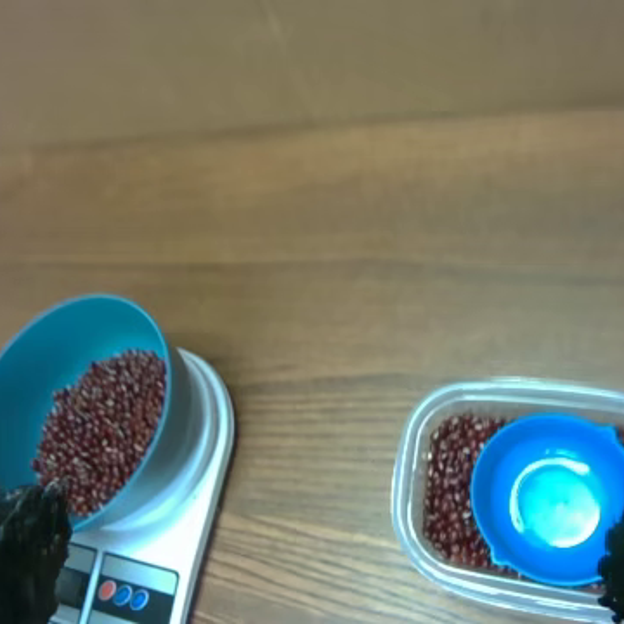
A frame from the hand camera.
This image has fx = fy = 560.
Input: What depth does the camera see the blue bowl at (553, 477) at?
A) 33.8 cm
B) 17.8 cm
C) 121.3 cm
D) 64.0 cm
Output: A)
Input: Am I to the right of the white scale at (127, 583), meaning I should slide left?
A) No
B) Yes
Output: B)
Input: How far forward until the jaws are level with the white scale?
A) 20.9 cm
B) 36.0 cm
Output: A)
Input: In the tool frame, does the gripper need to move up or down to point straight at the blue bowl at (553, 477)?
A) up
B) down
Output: B)
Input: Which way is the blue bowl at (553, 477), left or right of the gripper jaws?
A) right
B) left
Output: A)
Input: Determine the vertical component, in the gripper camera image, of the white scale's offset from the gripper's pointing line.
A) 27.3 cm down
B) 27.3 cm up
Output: A)
